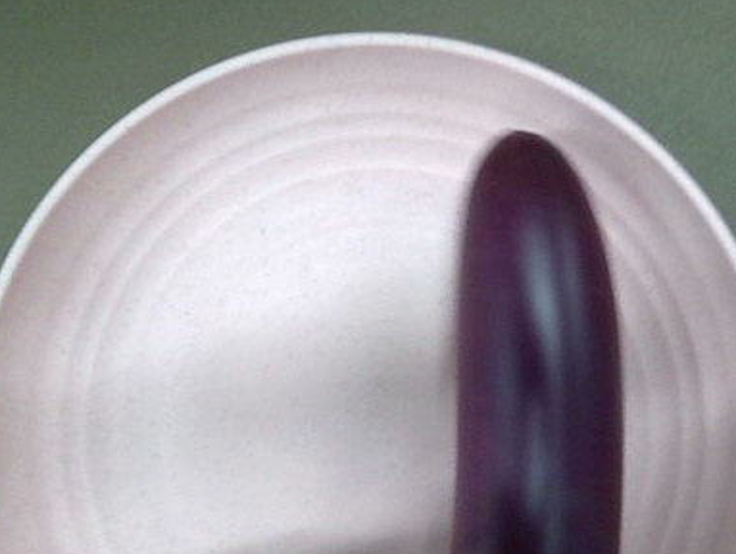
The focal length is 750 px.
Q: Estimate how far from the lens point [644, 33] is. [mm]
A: It's about 199 mm away.
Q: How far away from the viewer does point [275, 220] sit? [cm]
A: About 20.1 cm from the camera.
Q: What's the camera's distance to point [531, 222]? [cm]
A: 15.5 cm, roughly.
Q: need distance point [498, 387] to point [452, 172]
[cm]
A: It's about 6.6 cm.
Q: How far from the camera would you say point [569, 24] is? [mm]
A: I'd estimate 201 mm.
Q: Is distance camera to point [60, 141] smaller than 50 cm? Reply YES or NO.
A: YES
